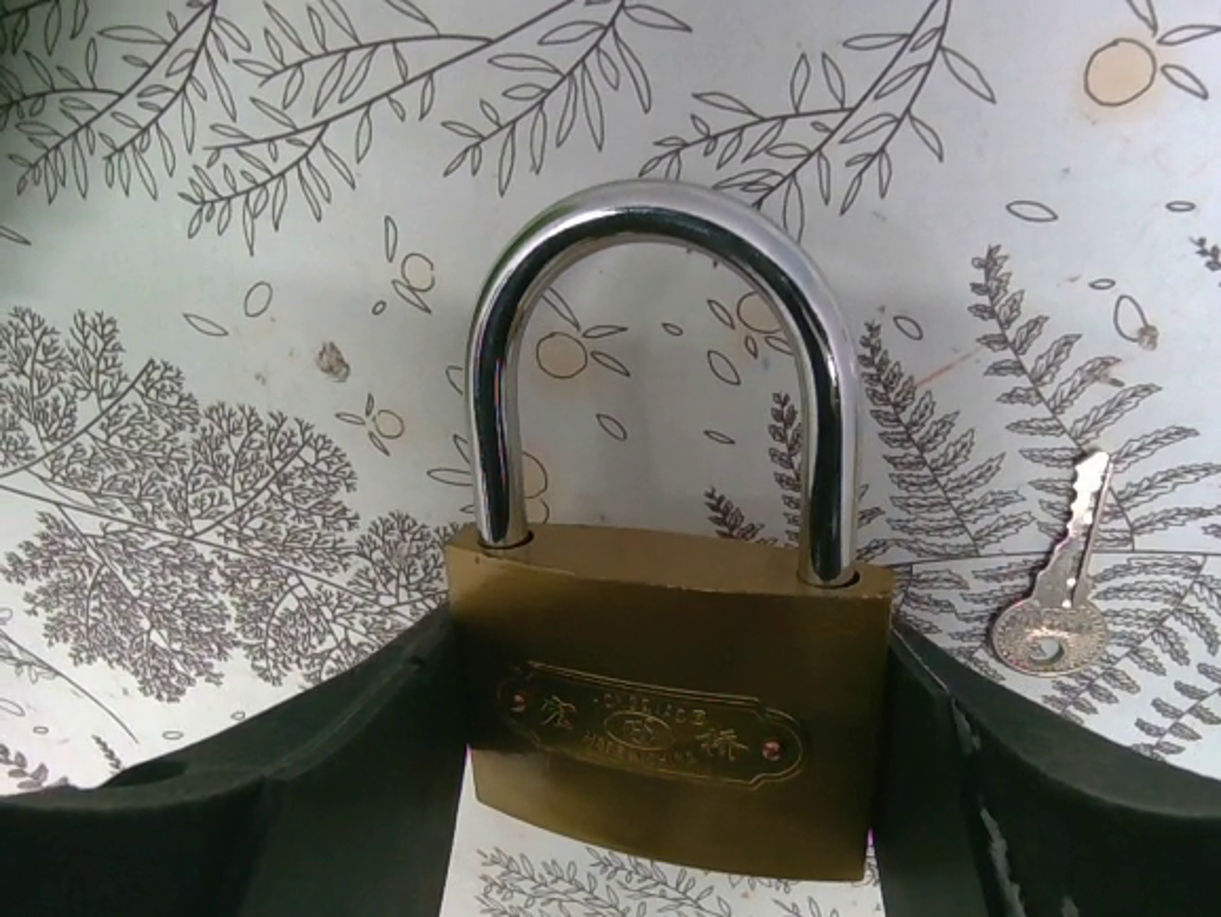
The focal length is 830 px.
1. Planning a pinch grasp on the brass padlock seen at 666,708: how wide is it? Roughly is fine.
57mm
2. The small silver key seen at 1050,613 and the brass padlock seen at 666,708: which is further from the camera?
The small silver key
3. Tell me the actual length of the brass padlock seen at 666,708. Roughly is fine.
100mm
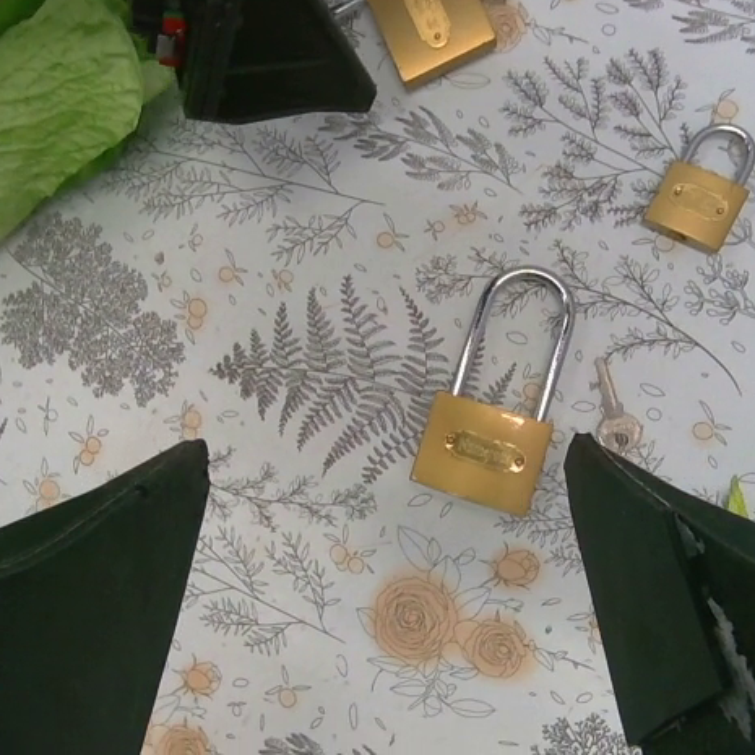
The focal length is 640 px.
4. The brass padlock seen at 489,447 and the counter seen at 281,220: which is further from the camera?
The counter
